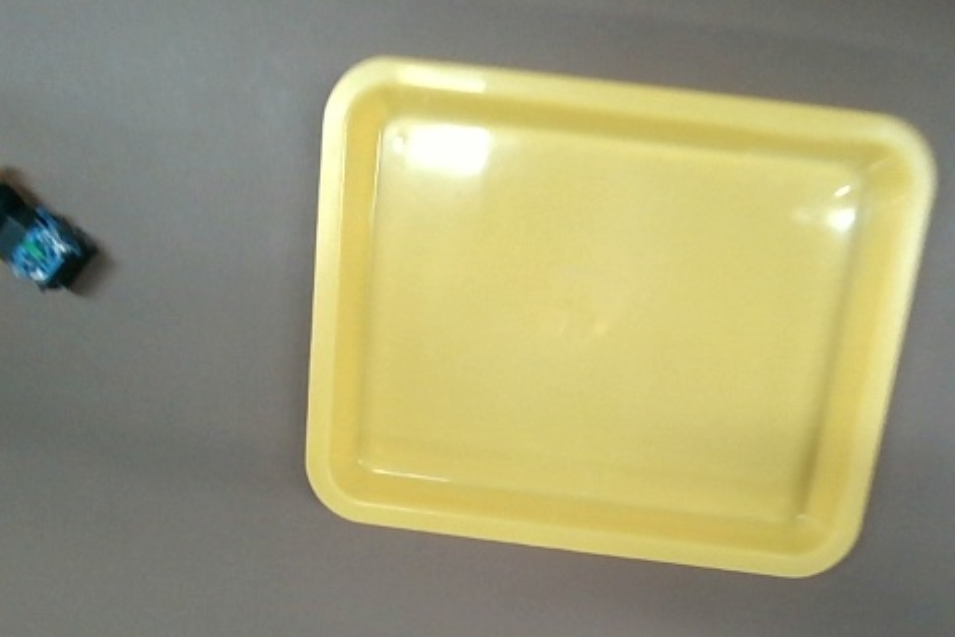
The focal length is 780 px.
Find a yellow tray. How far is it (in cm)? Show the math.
Pixel: (615, 327)
Endpoints: (316, 283), (900, 354)
Apparent span = √((900 - 316)² + (354 - 283)²) = 588 px
True span ≈ 33.8 cm
Depth = focal length × true span / apparent span = 780 × 33.8 / 588 = 44.8 cm
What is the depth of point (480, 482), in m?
0.496
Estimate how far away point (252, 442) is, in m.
0.497
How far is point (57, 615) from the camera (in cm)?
53.0
